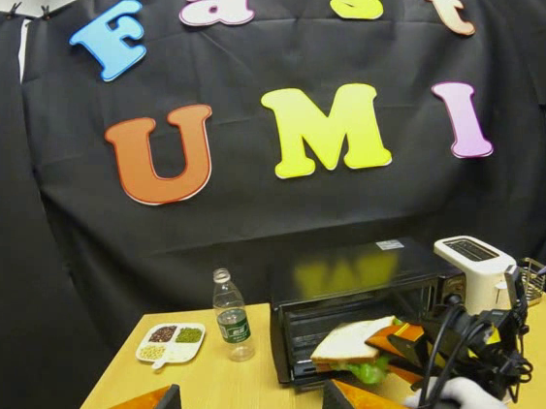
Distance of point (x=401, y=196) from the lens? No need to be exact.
About 84 cm
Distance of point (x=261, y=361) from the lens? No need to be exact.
About 53 cm
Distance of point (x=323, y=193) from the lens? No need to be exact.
About 84 cm
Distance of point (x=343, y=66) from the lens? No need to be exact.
About 83 cm
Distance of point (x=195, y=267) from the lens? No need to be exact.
About 82 cm
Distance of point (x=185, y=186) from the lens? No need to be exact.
About 81 cm
